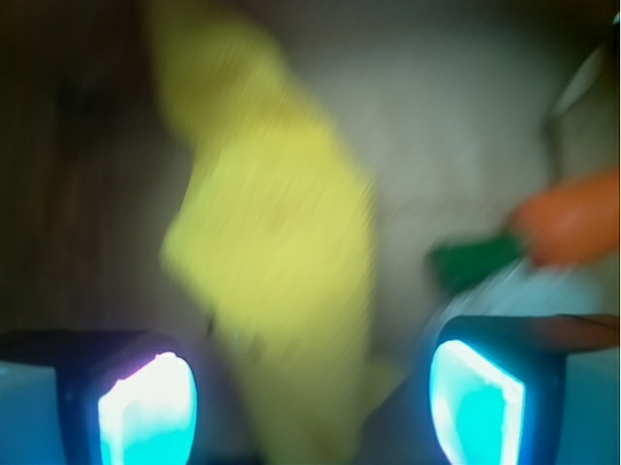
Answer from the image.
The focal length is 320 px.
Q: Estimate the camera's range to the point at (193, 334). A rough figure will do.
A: ~5 inches.
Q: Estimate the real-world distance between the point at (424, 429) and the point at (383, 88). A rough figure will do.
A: ~6 inches.
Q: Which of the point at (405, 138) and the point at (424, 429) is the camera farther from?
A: The point at (405, 138).
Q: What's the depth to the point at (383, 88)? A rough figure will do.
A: ~6 inches.
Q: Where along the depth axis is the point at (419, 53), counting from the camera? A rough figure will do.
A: ~5 inches.
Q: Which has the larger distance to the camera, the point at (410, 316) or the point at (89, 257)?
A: The point at (89, 257).
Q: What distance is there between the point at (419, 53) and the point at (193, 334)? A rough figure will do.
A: ~6 inches.
